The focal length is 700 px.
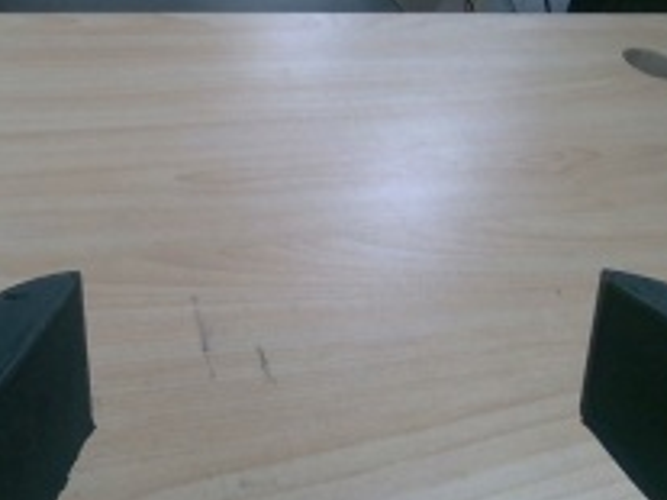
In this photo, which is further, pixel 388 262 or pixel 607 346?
pixel 388 262

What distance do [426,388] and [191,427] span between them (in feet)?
0.303

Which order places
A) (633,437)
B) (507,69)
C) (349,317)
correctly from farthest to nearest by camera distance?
(507,69) → (349,317) → (633,437)

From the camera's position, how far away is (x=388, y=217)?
348 millimetres

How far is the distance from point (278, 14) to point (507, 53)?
16.7 centimetres

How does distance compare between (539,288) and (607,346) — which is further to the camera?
(539,288)

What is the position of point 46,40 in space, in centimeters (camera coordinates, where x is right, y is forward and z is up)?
(-17.4, 41.2, 12.7)

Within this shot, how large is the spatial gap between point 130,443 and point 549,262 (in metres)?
0.217

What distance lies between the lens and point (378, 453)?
0.807ft

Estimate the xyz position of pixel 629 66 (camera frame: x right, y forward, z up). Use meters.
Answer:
(0.218, 0.546, 0.136)

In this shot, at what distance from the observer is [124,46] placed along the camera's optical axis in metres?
0.423

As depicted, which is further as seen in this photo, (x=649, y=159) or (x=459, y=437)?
(x=649, y=159)

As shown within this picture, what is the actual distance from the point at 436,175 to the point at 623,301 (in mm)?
291

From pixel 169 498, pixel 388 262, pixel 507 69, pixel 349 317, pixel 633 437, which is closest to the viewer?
pixel 633 437

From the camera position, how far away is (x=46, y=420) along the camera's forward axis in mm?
78

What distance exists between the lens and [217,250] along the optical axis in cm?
30.6

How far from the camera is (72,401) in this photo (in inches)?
3.40

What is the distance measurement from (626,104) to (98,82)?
0.346 m

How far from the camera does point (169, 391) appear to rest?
24.6 centimetres

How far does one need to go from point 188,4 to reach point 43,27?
1.504m

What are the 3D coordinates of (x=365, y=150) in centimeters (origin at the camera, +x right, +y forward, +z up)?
(1.7, 39.0, 5.5)

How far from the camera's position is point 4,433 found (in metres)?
0.067

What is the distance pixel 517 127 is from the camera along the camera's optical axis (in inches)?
17.34
